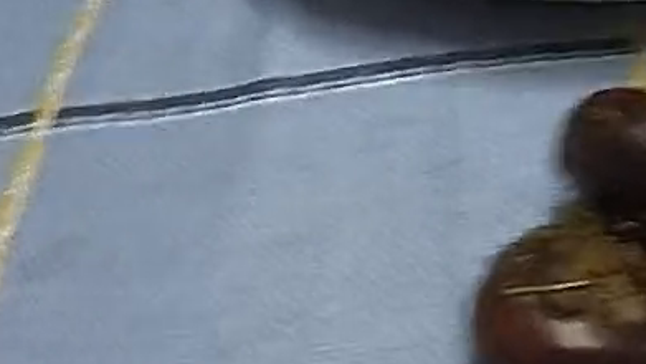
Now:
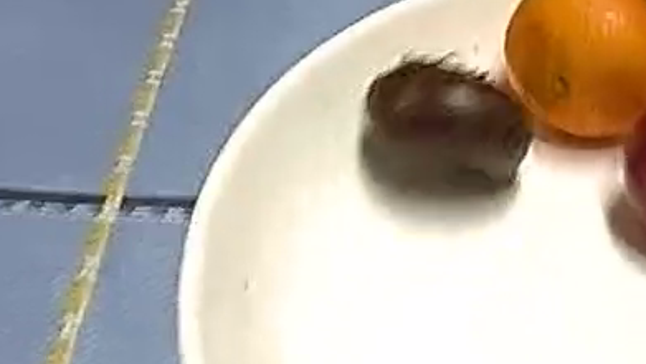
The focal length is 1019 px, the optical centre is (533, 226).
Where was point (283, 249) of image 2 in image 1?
out of view
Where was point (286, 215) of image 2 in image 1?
out of view
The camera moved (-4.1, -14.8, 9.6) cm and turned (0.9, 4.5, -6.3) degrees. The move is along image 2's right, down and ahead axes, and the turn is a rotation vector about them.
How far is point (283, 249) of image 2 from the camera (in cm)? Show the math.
In image 1: out of view, so can't triangulate
Depth by eye: about 22.6 cm
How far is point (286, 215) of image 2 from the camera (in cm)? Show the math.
In image 1: out of view, so can't triangulate
Depth by eye: about 23.1 cm
